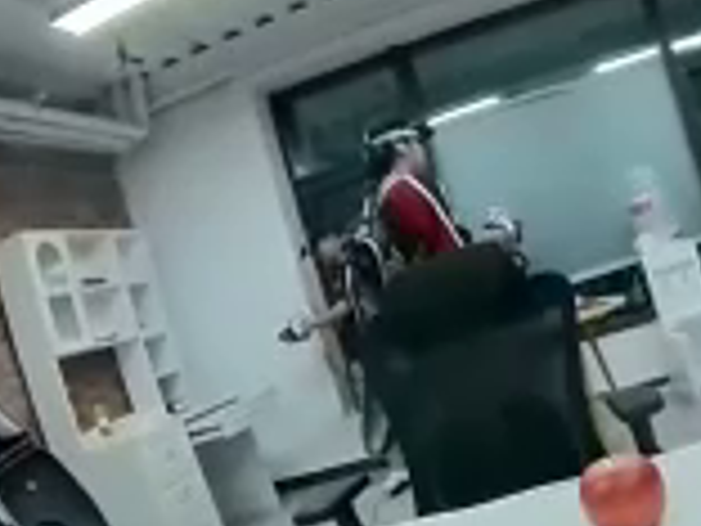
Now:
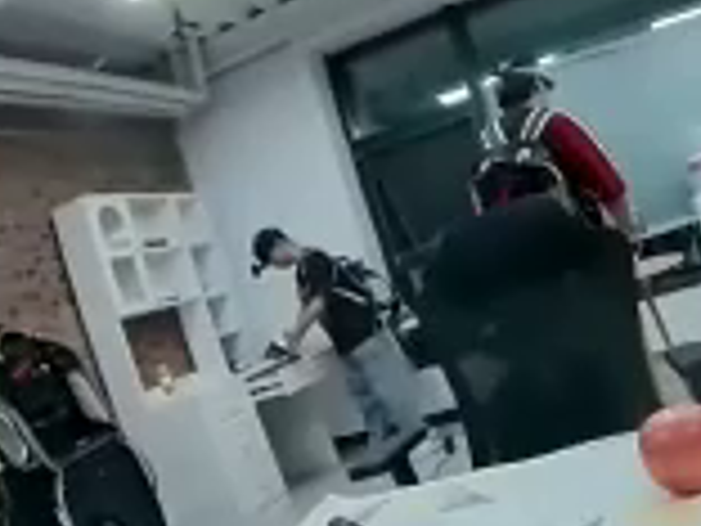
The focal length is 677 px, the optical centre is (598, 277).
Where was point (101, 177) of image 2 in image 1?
[39, 213]
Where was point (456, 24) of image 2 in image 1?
[401, 64]
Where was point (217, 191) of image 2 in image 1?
[158, 228]
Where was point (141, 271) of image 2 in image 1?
[79, 310]
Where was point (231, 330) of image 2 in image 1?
[169, 371]
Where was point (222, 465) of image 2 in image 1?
[159, 509]
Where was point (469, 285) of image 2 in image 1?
[413, 327]
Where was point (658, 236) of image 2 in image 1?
[600, 277]
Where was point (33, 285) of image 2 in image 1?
out of view
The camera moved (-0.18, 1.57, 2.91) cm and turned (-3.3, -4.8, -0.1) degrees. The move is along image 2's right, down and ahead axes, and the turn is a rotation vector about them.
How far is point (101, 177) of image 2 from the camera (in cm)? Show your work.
In image 1: (39, 213)
Lens distortion: too large to triangulate
Depth ~ 345.6 cm
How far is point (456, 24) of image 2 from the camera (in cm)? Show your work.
In image 1: (401, 64)
Lens distortion: too large to triangulate
Depth ~ 410.0 cm
